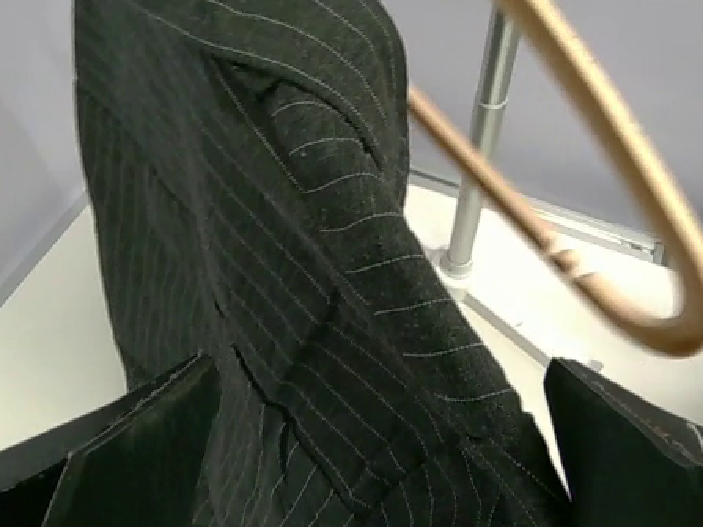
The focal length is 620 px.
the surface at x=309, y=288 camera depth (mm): 141
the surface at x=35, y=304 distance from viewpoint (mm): 628
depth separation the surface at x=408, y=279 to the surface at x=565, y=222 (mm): 609
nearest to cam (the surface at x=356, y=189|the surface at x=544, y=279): surface at x=356, y=189
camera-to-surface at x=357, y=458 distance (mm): 142
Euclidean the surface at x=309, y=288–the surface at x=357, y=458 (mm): 42
